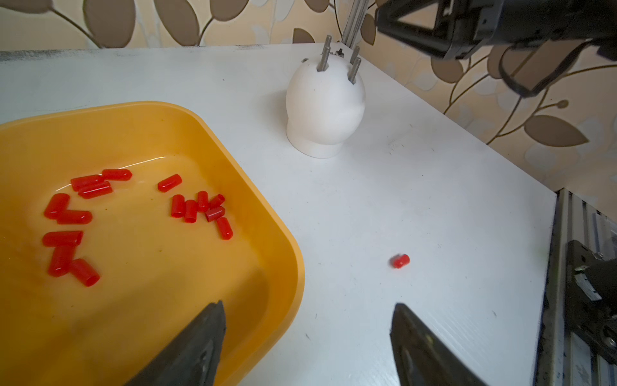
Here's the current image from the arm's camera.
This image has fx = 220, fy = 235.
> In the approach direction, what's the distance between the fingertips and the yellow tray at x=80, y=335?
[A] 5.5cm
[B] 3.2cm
B
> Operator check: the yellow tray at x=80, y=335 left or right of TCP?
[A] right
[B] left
B
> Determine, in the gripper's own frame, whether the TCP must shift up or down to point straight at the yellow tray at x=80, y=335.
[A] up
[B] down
B
